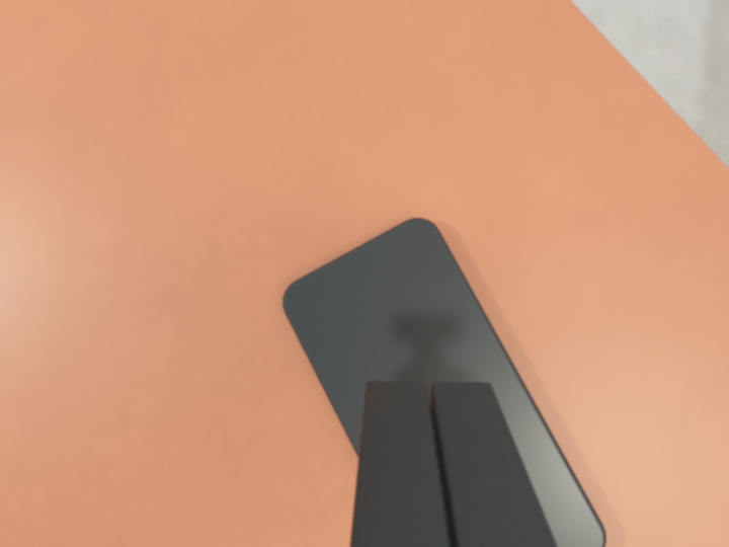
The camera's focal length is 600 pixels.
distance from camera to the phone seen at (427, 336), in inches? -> I'd estimate 9.9in.
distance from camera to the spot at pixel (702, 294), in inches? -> I'd estimate 9.8in.
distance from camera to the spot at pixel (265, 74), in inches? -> I'd estimate 10.9in.
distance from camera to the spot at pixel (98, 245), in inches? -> I'd estimate 11.0in.
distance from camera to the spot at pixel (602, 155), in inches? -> I'd estimate 10.2in.
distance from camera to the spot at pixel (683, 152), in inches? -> I'd estimate 10.1in.
